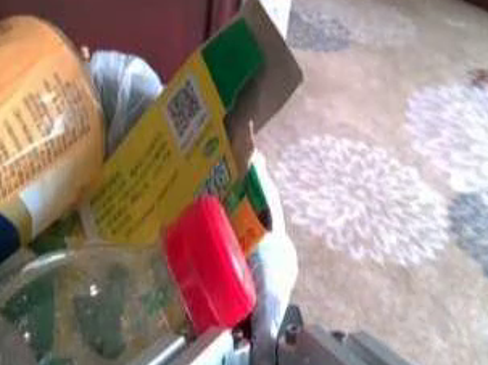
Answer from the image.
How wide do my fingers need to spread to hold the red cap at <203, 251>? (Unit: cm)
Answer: About 2 cm.
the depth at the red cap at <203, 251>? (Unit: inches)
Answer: Somewhere near 6 in.
